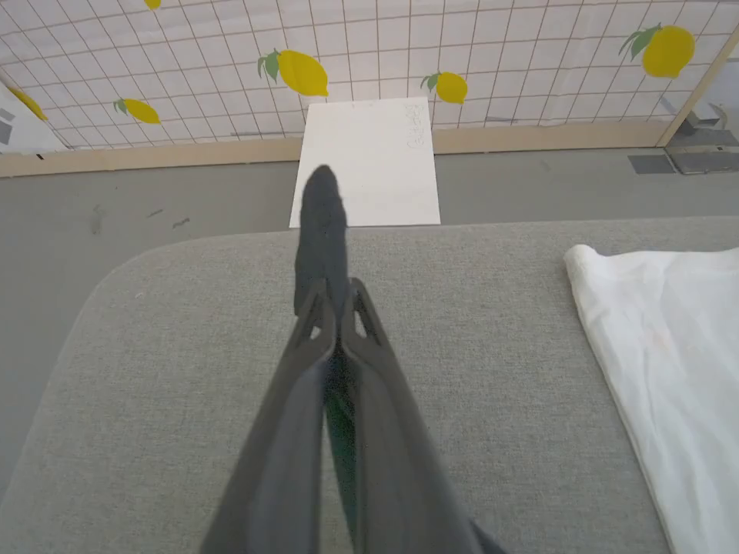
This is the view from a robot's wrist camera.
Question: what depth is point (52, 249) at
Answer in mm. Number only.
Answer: 752

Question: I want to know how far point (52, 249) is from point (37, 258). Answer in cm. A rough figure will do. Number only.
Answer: 4

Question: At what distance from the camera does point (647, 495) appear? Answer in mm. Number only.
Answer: 191

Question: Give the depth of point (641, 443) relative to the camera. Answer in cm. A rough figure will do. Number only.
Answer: 20

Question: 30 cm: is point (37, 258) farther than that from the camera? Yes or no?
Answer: yes

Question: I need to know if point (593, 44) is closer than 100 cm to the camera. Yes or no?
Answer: yes

